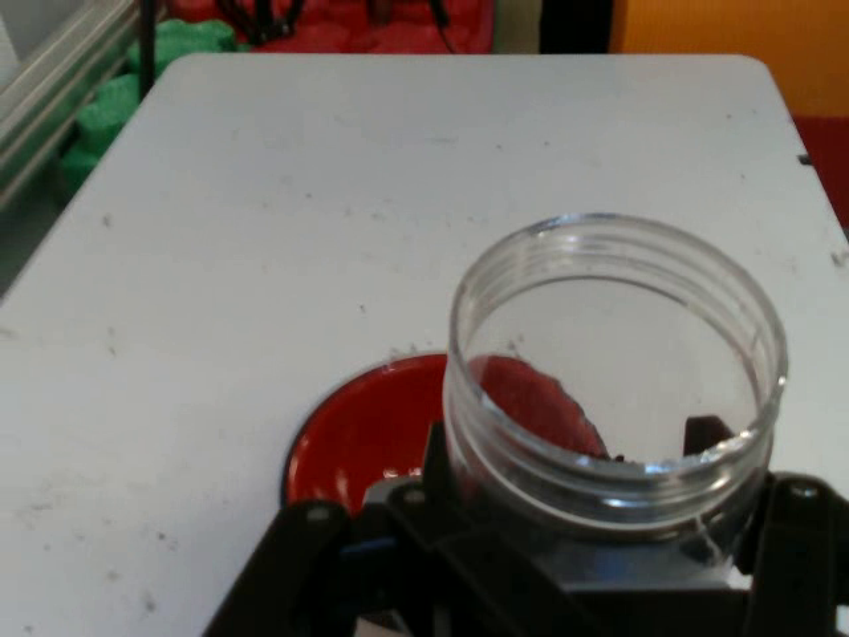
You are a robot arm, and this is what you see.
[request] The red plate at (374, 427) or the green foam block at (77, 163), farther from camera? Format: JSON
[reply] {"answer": "green foam block"}
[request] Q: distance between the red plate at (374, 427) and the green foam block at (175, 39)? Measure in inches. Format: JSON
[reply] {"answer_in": 29.1}
